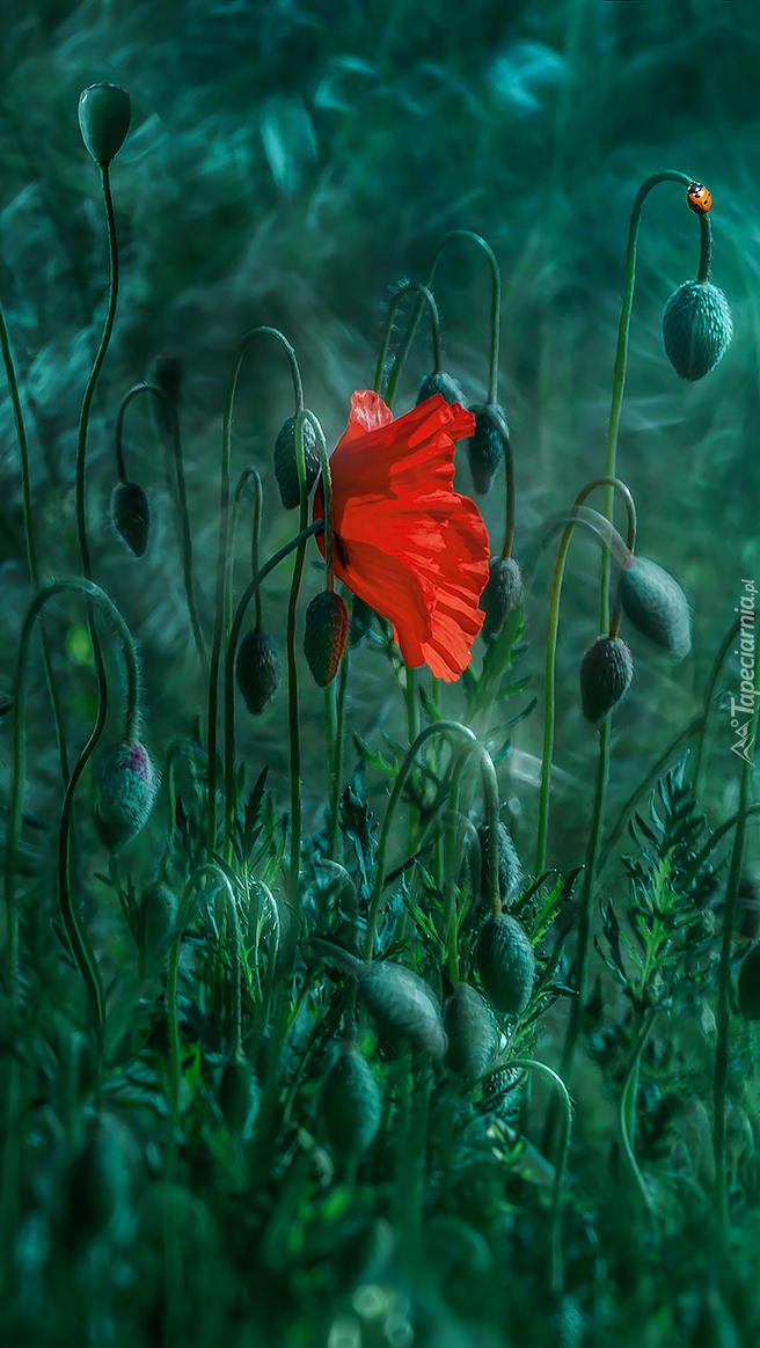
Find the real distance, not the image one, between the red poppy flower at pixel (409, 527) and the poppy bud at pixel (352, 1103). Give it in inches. 6
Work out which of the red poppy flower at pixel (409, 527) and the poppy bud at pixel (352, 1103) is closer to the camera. poppy bud
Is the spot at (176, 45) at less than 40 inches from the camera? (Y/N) Y
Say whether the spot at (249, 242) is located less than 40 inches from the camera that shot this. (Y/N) Y
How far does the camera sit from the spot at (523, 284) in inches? 19
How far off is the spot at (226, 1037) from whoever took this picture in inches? 17
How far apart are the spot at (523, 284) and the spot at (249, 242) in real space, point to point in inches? 3
